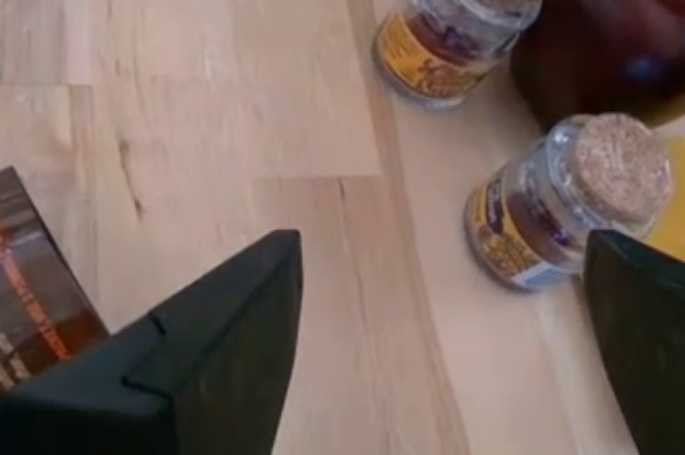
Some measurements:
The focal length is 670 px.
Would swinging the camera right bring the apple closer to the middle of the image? Yes
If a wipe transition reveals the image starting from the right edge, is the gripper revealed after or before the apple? After
